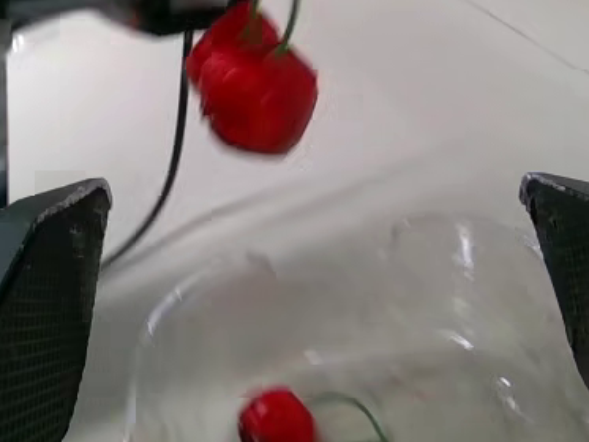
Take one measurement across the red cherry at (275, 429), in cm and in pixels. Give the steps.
True span ≈ 3.0 cm
Edges: (242, 440), (313, 417)
Apparent span = √((313 - 242)² + (440 - 417)²) = 75 px
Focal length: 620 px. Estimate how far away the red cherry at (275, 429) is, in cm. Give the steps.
Distance from the camera = focal length · true span / apparent span = 620 · 3.0 / 75 = 24.8 cm
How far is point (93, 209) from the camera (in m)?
0.10
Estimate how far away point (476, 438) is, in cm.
23.9
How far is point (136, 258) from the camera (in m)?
0.37
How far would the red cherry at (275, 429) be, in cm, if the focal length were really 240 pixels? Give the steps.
Distance from the camera = focal length · true span / apparent span = 240 · 3.0 / 75 = 9.6 cm
